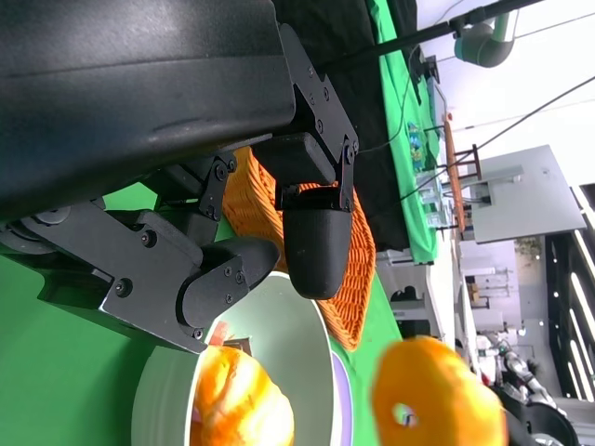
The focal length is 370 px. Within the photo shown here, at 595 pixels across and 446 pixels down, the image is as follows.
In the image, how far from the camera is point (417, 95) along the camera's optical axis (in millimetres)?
1219

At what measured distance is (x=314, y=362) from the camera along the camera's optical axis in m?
0.37

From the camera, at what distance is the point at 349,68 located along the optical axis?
822 mm

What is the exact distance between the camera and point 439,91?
5.304ft

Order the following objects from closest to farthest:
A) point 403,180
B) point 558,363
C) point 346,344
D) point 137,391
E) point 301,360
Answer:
point 137,391
point 301,360
point 346,344
point 403,180
point 558,363

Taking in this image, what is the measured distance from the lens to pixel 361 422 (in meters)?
0.64

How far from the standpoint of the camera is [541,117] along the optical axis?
191.1 cm

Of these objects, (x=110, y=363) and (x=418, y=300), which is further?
(x=418, y=300)

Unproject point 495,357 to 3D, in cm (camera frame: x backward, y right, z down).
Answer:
(-254.8, 135.2, 94.6)

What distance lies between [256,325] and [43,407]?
0.574ft

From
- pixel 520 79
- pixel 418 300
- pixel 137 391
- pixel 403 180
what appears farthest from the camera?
pixel 520 79

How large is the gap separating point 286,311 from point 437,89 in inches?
61.04

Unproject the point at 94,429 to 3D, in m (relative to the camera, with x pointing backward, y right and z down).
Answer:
(-0.239, -0.140, 0.138)

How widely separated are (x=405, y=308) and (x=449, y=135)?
0.69m

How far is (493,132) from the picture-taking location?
6.544 ft

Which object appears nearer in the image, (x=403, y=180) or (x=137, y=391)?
(x=137, y=391)

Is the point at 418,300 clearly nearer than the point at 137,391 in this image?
No

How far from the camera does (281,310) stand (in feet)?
1.14

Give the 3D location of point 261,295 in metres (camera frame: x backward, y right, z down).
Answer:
(-0.324, -0.038, 0.064)

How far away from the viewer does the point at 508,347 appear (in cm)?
233.0

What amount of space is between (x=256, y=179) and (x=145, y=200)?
0.309ft

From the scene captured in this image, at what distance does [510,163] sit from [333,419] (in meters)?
1.54

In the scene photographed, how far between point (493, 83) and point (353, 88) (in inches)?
53.40
